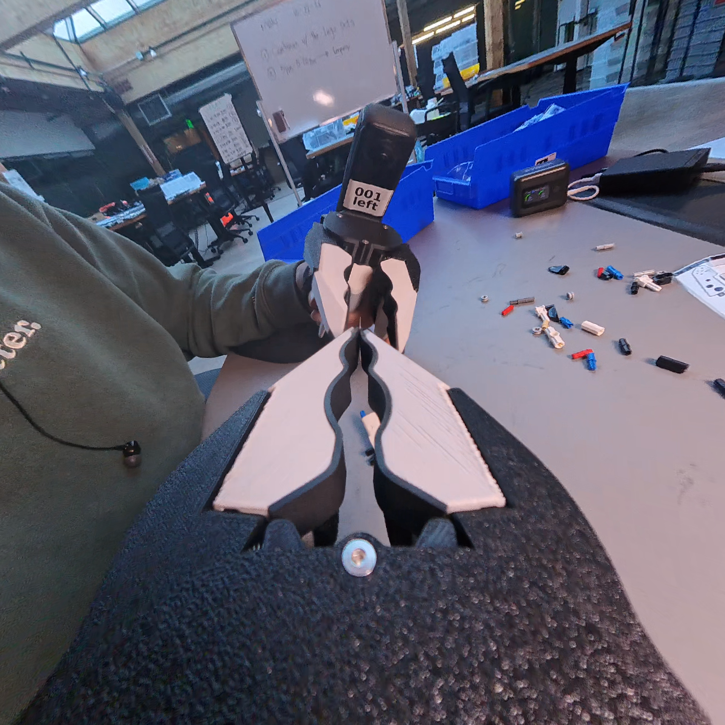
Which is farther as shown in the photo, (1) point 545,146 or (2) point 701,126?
(2) point 701,126

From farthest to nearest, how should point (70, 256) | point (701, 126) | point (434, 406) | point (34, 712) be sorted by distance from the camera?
point (701, 126) > point (70, 256) > point (434, 406) > point (34, 712)

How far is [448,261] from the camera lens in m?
0.46

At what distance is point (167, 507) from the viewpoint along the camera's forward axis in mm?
63

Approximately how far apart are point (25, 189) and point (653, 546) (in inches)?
245.92

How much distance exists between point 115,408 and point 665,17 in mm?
6333

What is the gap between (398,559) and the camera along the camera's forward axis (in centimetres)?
5.1

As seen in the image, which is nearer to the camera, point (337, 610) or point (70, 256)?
point (337, 610)

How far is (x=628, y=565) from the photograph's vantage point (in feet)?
0.49

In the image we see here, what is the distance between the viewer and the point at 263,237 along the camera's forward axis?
57.5 centimetres

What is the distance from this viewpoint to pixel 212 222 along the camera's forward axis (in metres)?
4.17

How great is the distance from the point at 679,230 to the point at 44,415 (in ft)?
2.02

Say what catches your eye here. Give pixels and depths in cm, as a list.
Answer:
- instruction sheet (706, 282): 26.2 cm

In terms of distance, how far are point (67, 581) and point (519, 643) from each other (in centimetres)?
26.3

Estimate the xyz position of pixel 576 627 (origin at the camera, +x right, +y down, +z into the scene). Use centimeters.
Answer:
(3.1, 3.9, 4.4)

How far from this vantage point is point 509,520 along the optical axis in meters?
0.06

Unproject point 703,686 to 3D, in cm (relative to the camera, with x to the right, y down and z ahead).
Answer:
(13.3, 12.6, 11.8)

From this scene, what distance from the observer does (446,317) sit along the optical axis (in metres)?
0.36
